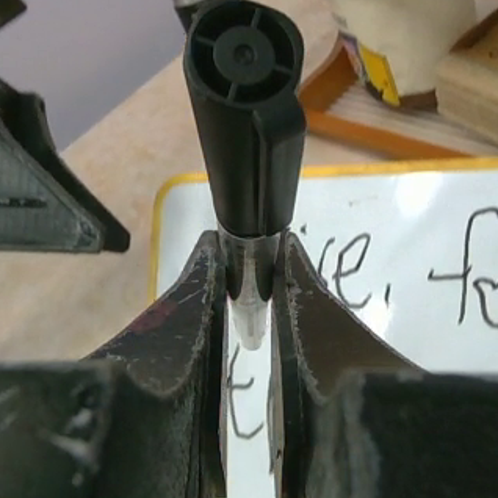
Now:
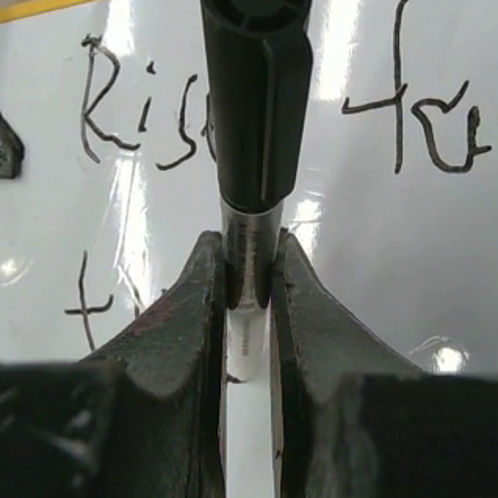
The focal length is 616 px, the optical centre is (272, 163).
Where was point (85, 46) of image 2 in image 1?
hidden
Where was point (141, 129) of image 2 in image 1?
hidden
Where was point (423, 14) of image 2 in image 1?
[489, 224]
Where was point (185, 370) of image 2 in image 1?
on the gripper
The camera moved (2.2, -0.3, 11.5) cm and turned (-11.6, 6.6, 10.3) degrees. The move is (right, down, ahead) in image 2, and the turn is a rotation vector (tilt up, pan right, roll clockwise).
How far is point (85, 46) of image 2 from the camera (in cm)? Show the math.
In image 1: hidden, so can't triangulate
Estimated depth ~ 20.9 cm
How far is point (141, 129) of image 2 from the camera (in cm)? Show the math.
In image 1: hidden, so can't triangulate
Estimated depth ~ 20.5 cm
